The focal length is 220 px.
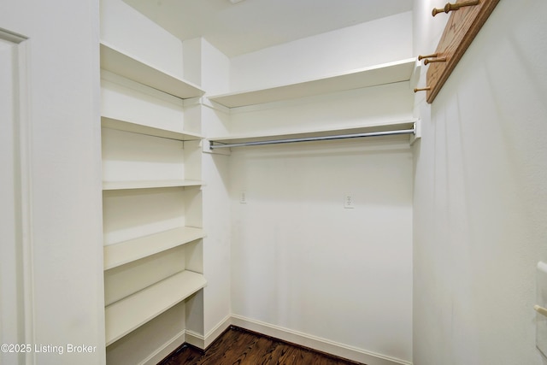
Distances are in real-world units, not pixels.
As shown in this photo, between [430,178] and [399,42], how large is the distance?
1213 millimetres

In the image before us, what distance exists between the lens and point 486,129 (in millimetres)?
551

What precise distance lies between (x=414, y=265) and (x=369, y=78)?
143 centimetres

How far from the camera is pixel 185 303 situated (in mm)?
2086

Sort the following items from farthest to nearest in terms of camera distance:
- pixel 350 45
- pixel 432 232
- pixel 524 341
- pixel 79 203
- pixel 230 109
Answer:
pixel 230 109, pixel 350 45, pixel 432 232, pixel 79 203, pixel 524 341

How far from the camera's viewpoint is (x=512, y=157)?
452 mm

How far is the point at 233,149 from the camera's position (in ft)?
7.53

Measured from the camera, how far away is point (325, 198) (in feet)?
6.42

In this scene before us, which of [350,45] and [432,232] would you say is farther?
[350,45]

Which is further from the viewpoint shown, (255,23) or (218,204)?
(218,204)

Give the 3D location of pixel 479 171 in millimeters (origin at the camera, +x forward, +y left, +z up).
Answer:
(596, -559, 30)

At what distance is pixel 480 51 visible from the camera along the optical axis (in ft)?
1.87

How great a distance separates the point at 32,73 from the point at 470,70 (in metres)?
1.28

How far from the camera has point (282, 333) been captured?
6.91 ft

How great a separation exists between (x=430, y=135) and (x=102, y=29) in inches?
83.0

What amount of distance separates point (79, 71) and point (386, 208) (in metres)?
1.99

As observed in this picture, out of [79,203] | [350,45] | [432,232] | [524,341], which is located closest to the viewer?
[524,341]

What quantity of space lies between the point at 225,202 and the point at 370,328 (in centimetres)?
171

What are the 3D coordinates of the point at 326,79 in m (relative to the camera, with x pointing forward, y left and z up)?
(1.61, -0.39, 0.75)

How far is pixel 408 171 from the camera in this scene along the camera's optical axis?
5.55 feet

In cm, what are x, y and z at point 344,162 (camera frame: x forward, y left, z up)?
(189, -61, 17)

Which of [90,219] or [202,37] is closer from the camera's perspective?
[90,219]

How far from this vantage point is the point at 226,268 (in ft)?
7.52
